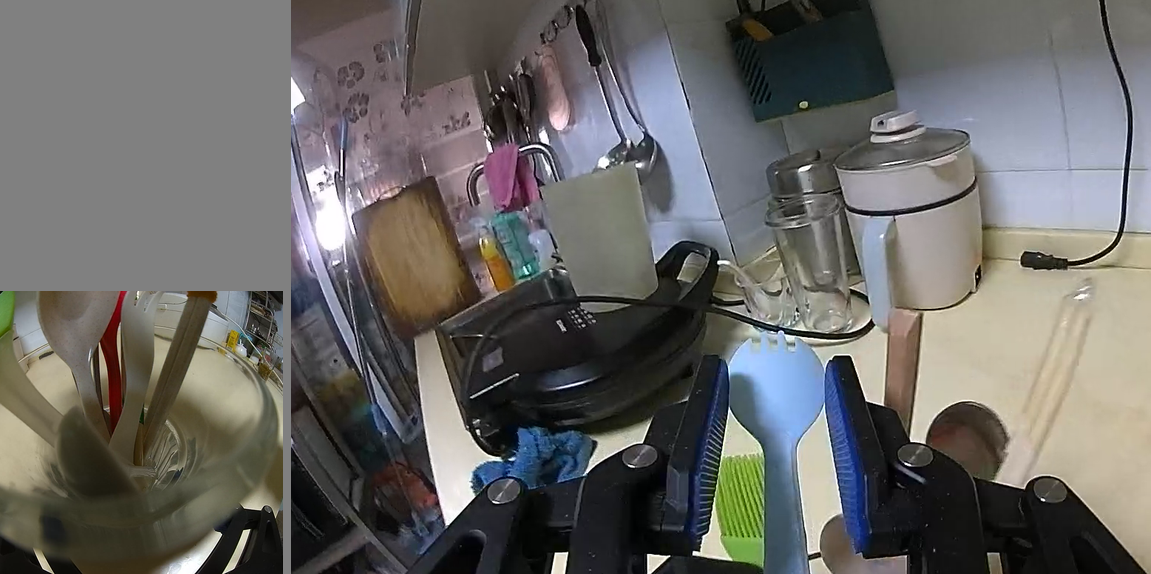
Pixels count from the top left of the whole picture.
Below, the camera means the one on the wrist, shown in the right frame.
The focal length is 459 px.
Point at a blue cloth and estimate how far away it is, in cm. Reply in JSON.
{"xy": [535, 454], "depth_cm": 36.3}
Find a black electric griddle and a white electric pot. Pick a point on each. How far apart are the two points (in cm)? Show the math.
Black electric griddle: pixel (601, 349), depth ≈ 43.5 cm
White electric pot: pixel (919, 231), depth ≈ 46.9 cm
Difference across the image ≈ 35.1 cm
Depth difference = 46.9 - 43.5 = 3.4 cm
Total distance = √(difference across the image² + depth difference²) = √(35.1² + 3.4²) = 35.3 cm
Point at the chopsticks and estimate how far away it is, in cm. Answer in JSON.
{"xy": [1052, 379], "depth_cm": 34.0}
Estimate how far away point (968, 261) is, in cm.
49.7
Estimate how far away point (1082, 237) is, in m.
0.479
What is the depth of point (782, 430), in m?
0.122
